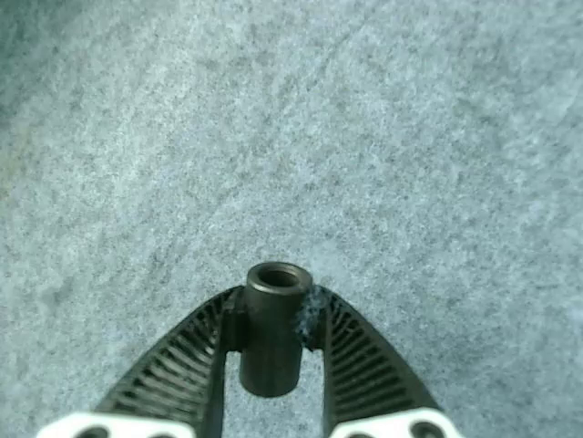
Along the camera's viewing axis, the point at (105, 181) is 0.193 meters out.
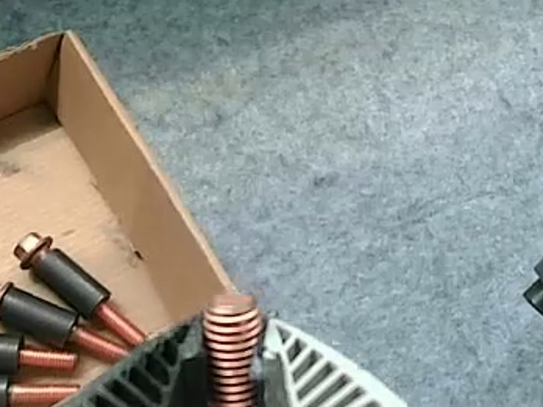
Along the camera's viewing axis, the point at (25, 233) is 0.345 meters out.
